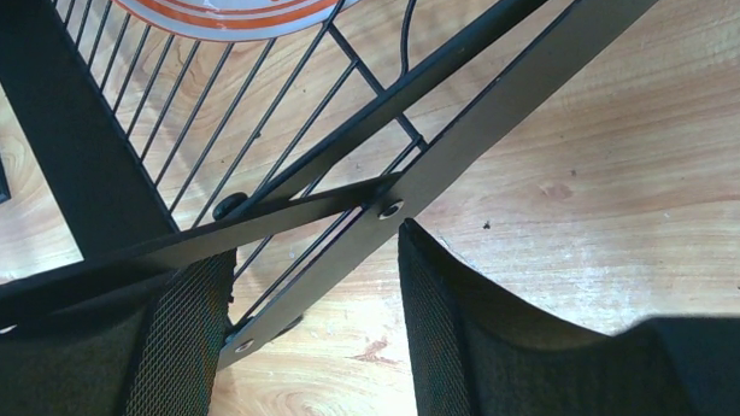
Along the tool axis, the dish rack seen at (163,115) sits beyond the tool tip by 5.3 in.
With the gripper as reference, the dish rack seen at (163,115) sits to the left.
